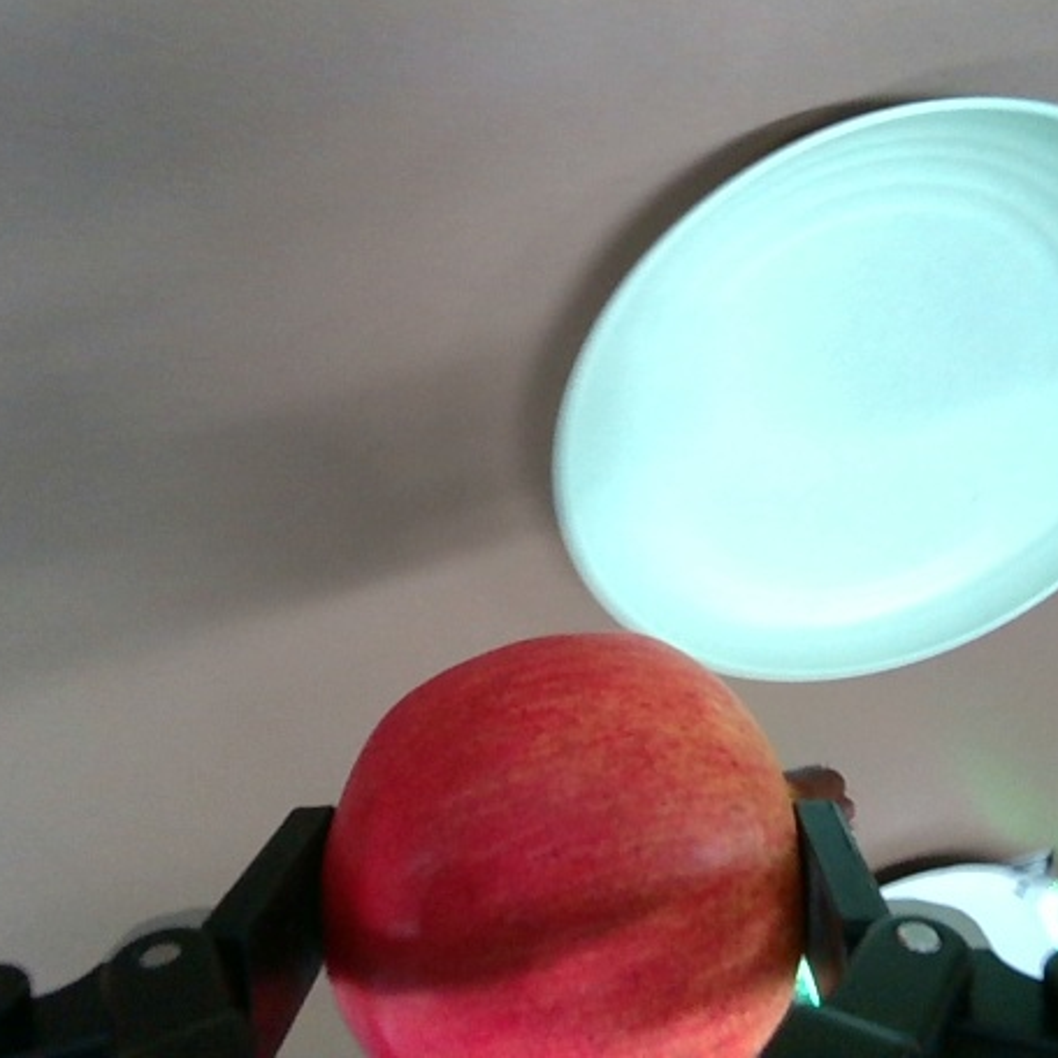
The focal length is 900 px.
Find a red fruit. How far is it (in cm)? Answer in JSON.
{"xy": [564, 859], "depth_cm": 12.0}
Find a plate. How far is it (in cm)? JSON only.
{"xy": [906, 372], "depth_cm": 30.7}
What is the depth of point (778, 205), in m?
0.261
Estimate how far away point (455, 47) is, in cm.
23.1
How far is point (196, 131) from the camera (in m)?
0.235
